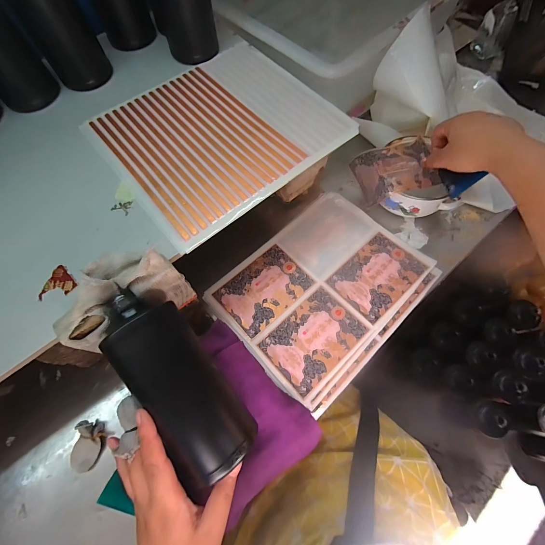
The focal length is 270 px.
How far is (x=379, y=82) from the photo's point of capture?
0.456m

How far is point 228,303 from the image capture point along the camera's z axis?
1.352 feet

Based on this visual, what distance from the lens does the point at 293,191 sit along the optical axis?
0.456 m

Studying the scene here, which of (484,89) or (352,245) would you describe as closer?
(352,245)

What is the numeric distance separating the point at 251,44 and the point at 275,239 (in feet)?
1.078

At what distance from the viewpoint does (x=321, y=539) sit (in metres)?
0.303

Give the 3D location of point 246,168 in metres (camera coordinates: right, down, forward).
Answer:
(-0.035, -0.137, 0.353)

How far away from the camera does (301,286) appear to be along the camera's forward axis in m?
0.423

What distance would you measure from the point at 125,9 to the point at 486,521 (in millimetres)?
1323

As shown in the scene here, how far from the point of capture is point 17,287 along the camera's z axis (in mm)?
544

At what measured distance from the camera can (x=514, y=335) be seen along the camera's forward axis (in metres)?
0.670

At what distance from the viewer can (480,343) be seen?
694 mm

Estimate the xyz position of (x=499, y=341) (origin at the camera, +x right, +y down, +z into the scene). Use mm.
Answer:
(588, 179, 693)

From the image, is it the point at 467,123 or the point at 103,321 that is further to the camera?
the point at 467,123

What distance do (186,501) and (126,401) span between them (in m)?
0.107

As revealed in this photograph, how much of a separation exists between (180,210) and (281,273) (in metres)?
0.182

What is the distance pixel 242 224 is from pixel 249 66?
0.252 m

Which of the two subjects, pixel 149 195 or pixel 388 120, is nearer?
pixel 149 195

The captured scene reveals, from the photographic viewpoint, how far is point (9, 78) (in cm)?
37.0

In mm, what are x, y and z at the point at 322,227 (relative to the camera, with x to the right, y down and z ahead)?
(87, -77, 463)

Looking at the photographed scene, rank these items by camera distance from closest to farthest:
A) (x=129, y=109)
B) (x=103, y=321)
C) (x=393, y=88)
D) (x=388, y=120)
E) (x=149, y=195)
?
(x=103, y=321), (x=149, y=195), (x=129, y=109), (x=393, y=88), (x=388, y=120)

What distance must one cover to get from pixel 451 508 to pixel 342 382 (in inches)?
8.56

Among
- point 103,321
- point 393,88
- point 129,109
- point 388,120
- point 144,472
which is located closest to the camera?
point 144,472
